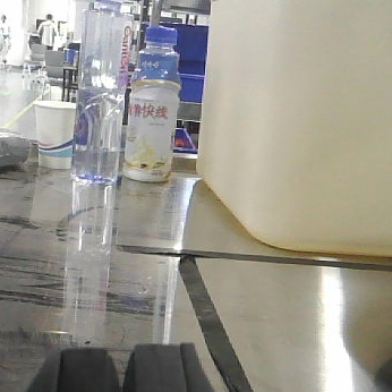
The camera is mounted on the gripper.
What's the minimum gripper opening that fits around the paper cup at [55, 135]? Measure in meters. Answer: About 0.047 meters across.
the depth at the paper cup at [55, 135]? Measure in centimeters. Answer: I'd estimate 71.8 centimeters.
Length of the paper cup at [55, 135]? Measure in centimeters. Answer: Maybe 8.7 centimeters.
